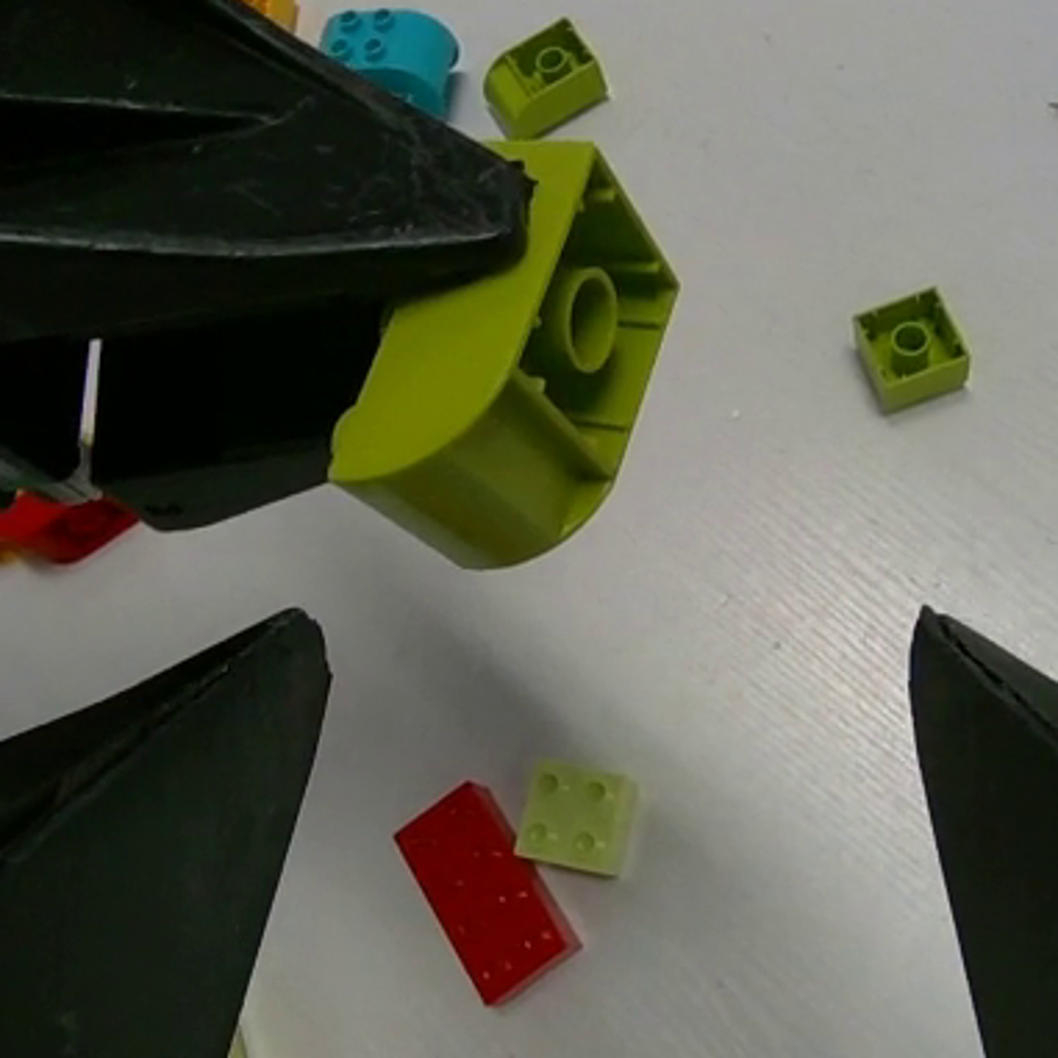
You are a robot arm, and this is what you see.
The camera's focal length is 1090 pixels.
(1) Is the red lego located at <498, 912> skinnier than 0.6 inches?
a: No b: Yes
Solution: a
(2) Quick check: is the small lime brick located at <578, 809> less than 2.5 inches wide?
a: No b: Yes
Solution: b
